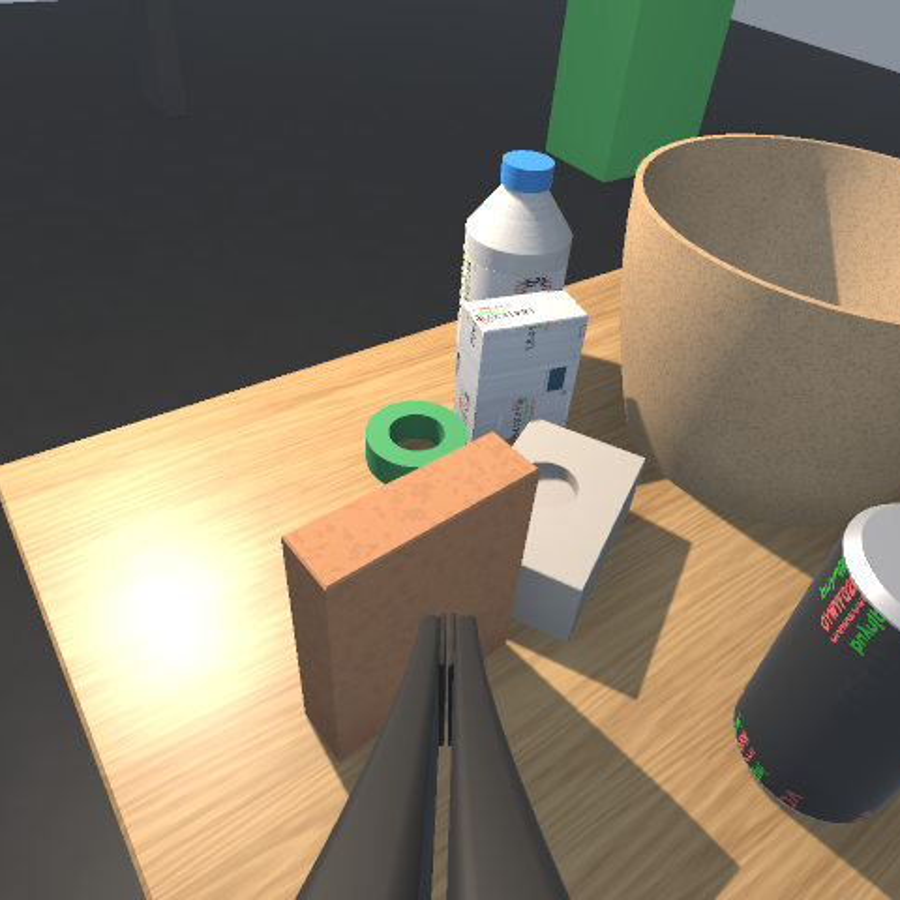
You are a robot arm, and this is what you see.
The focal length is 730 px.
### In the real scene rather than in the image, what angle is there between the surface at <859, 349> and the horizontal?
~87 degrees

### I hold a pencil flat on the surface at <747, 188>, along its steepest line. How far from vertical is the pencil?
~6 degrees

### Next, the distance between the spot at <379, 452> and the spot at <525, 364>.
~3.8 inches

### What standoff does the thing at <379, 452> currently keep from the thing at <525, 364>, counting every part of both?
~0.2 inches

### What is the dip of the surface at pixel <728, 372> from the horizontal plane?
~81 degrees

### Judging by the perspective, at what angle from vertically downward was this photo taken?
~48 degrees

